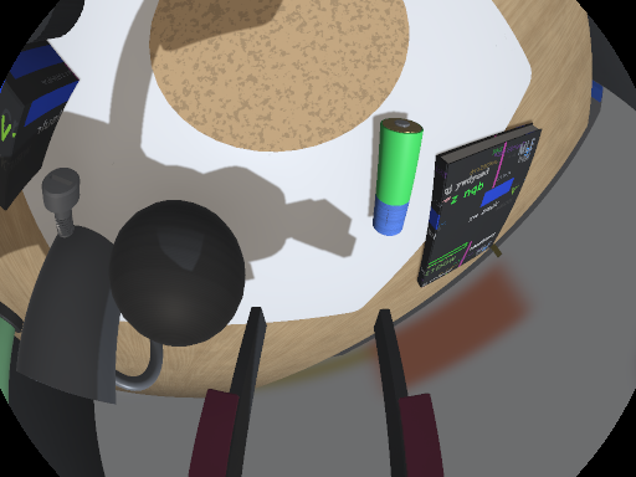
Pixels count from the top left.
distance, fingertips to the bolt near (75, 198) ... 15.7 centimeters
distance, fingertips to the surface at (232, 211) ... 8.4 centimeters
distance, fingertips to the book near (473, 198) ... 15.4 centimeters
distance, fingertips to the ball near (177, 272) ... 9.7 centimeters
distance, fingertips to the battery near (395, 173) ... 9.7 centimeters
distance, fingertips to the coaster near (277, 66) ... 13.6 centimeters
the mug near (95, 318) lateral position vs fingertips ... Left: 11.6 centimeters
